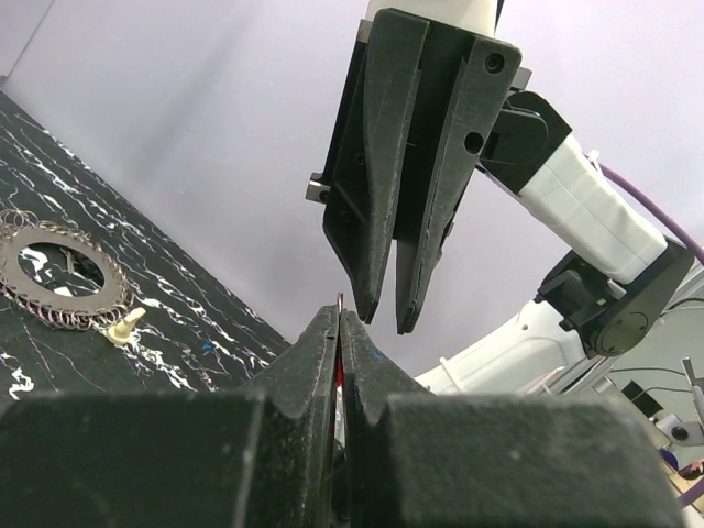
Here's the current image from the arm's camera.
depth from camera for the cream key at column 123, row 326
[A] 0.713 metres [B] 1.138 metres [C] 0.447 metres
=> C
Camera distance of the spot at column 356, row 364?
[A] 0.060 metres [B] 0.094 metres [C] 0.025 metres [D] 0.039 metres
=> B
Give me the depth of the spot at column 641, row 108.
[A] 1.709 metres [B] 0.625 metres [C] 1.034 metres [D] 0.378 metres
=> B
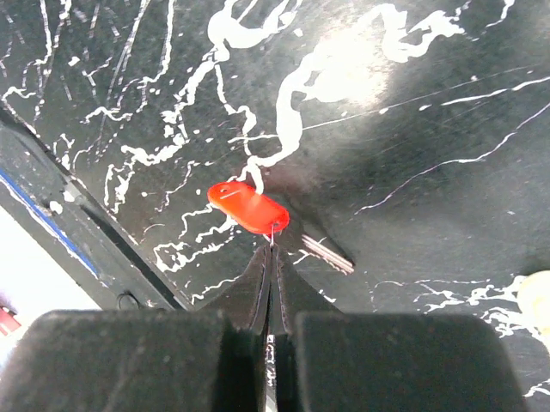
depth from camera for the spot at column 375, row 88
[A] 0.203 metres [B] 0.125 metres
=> B
Camera distance of the red-headed key at column 247, row 208?
[A] 0.047 metres [B] 0.158 metres [C] 0.086 metres
=> B
Give me the depth of the spot at column 330, row 169.
[A] 0.151 metres [B] 0.253 metres [C] 0.424 metres [D] 0.090 metres
=> A
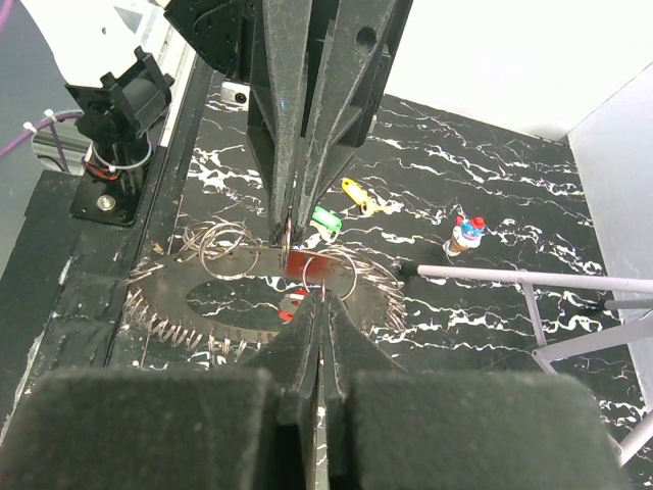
depth from camera for the yellow key at column 357, row 192
[A] 0.591 metres [B] 1.076 metres
=> A
Camera distance of the green key at column 324, row 217?
[A] 0.555 metres [B] 0.810 metres [C] 1.724 metres [D] 1.181 metres
=> A
Give me the depth of the spot at column 61, row 259.
[A] 0.434 metres [B] 0.687 metres [C] 1.089 metres [D] 1.726 metres
=> A
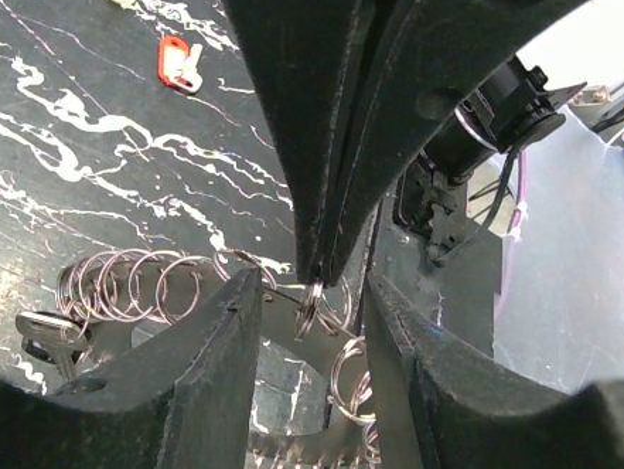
depth from camera for the red-headed key at column 178, row 63
[A] 0.414 metres [B] 0.231 metres
=> A
Camera distance of the spot at column 425, row 284?
[A] 0.154 metres [B] 0.439 metres [C] 0.218 metres [D] 0.310 metres
=> B
Give me the depth of the spot at column 553, row 102.
[A] 1.255 metres [B] 0.589 metres [C] 0.860 metres [D] 0.404 metres
=> D
